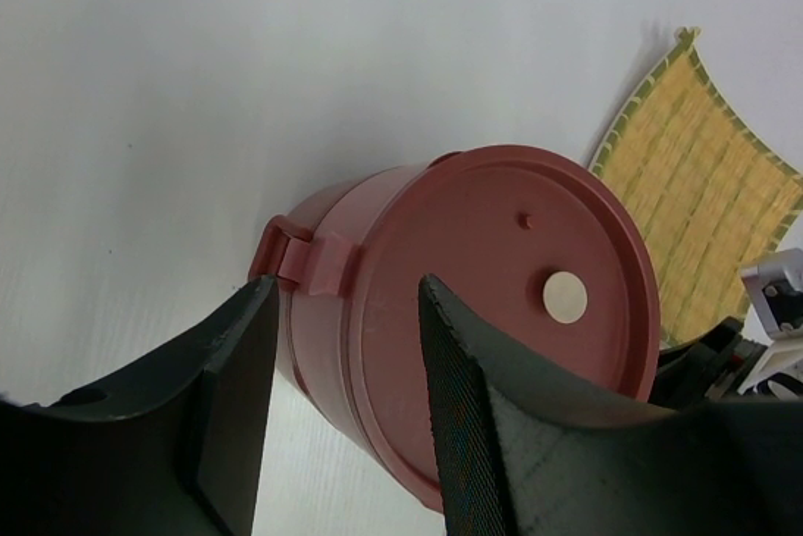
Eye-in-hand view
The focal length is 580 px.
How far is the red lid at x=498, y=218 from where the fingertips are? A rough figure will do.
10 cm
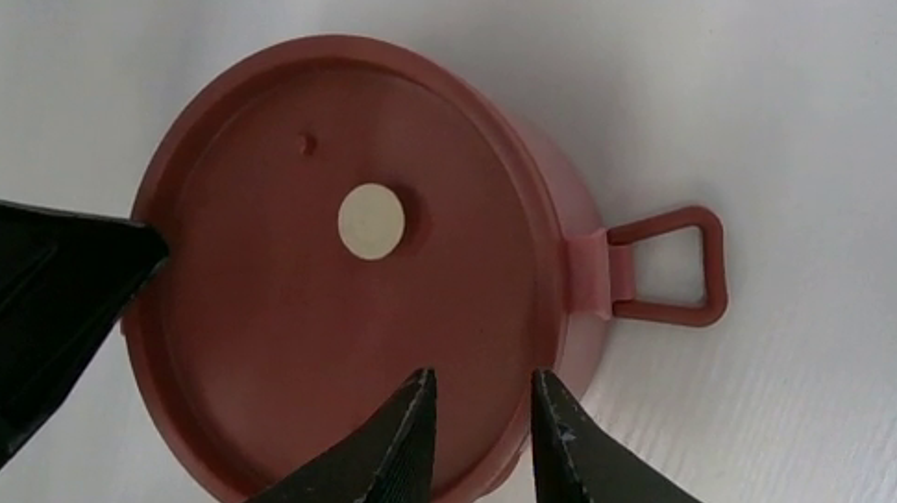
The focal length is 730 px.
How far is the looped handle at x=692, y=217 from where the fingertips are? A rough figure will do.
12 cm
